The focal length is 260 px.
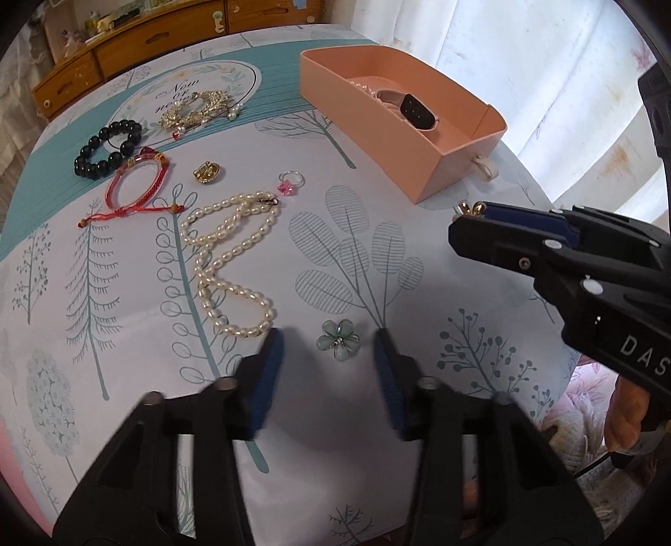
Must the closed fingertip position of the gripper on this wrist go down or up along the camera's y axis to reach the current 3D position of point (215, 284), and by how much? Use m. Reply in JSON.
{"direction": "up", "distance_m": 0.023}

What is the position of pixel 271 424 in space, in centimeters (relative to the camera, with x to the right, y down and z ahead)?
(-2.9, 8.2, 11.1)

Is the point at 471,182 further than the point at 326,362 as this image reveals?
Yes

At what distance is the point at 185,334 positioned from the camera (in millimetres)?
124

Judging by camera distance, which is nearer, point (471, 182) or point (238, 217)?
point (238, 217)

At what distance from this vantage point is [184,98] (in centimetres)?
21.5

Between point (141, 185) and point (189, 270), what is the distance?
99 millimetres

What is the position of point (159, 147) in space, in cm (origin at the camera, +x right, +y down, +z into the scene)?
(-15.3, -10.6, 18.0)

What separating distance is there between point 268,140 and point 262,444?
0.21 metres

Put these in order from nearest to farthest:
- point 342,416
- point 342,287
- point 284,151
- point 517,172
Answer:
1. point 342,416
2. point 342,287
3. point 284,151
4. point 517,172

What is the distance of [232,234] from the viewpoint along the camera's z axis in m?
0.15

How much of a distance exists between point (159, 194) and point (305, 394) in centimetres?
17.0

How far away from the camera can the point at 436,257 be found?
0.16 m

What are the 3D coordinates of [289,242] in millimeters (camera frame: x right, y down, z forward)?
(-23, -13, 153)

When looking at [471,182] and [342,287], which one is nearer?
[342,287]

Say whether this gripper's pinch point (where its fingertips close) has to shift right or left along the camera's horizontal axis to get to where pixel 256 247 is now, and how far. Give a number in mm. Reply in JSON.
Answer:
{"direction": "left", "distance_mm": 43}

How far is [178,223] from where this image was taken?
15.1 centimetres

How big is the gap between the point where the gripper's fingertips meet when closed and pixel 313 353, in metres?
0.01

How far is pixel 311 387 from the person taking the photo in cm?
12.1

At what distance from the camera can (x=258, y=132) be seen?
19.2cm

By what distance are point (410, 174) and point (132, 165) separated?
230 mm

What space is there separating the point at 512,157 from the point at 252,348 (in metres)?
0.32

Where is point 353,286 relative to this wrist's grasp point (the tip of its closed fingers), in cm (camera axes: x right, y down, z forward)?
(1.4, -2.2, 1.5)

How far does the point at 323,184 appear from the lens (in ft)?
0.57

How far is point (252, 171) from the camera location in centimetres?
17.3

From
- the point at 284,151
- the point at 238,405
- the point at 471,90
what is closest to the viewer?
the point at 238,405

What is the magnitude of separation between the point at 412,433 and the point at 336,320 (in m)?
0.08
